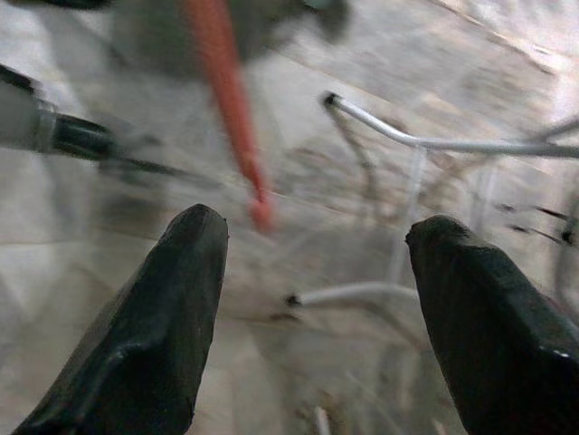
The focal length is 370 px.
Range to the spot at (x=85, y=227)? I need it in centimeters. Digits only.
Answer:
77
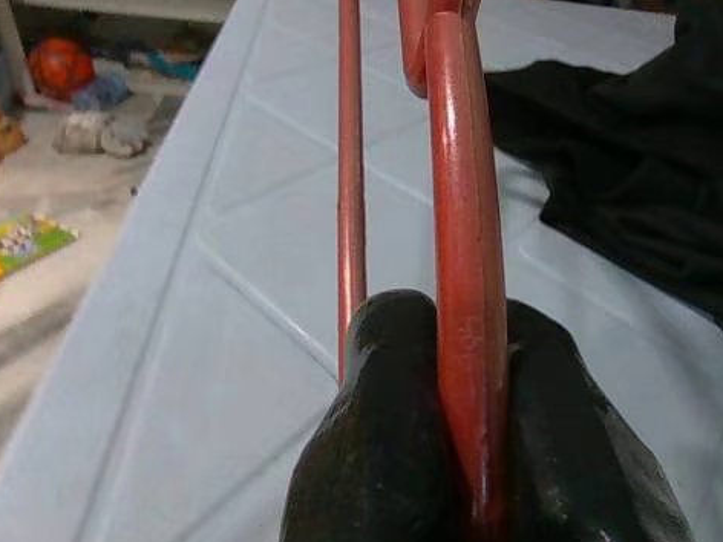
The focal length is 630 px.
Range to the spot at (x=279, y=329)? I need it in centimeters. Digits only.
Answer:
23
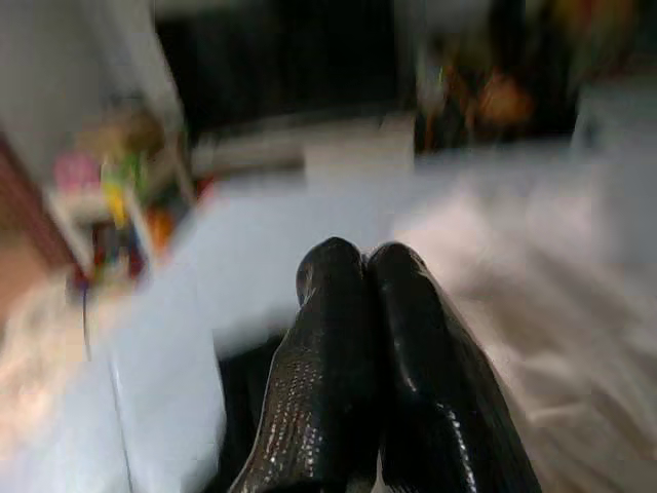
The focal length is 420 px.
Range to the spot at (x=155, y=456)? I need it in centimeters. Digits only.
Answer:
31
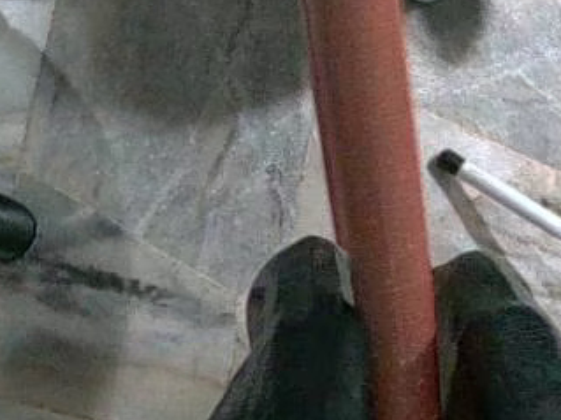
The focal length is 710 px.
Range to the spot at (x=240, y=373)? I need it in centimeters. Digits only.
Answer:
7
